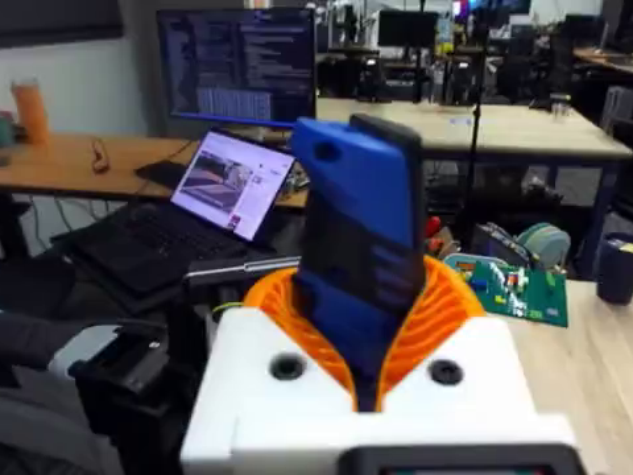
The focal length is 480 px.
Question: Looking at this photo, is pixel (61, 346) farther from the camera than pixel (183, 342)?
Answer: Yes.

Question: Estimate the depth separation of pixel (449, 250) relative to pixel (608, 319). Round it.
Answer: 26 cm.

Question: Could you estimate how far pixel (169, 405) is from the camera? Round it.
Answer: 36 cm.

